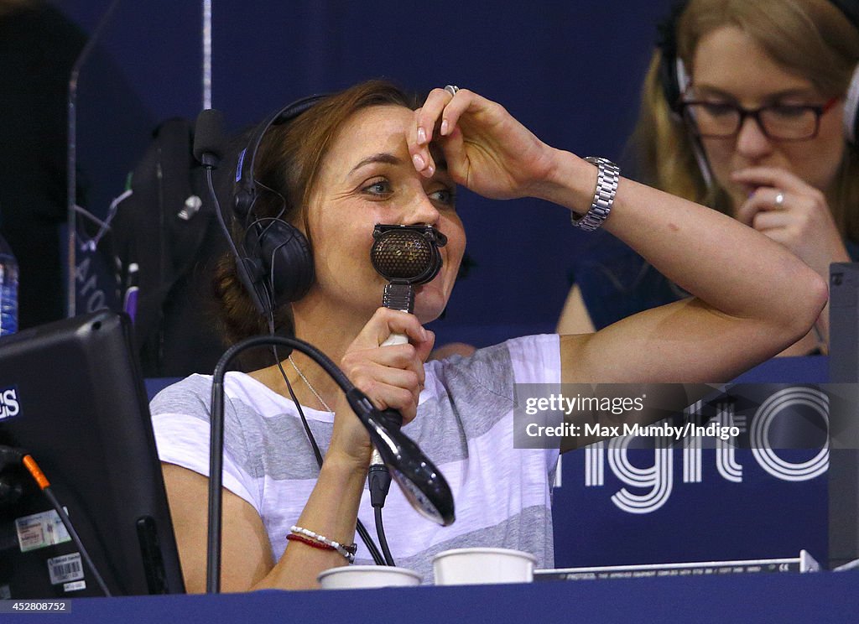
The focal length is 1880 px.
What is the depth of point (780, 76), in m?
2.334
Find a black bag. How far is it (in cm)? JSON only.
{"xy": [170, 255], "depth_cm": 227.3}
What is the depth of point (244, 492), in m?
1.616
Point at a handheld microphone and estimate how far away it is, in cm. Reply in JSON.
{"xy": [403, 273], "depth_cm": 158.3}
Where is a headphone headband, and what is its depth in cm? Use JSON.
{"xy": [269, 236], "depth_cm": 167.9}
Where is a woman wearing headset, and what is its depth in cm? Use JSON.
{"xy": [451, 396], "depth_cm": 181.0}
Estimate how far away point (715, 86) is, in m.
2.351
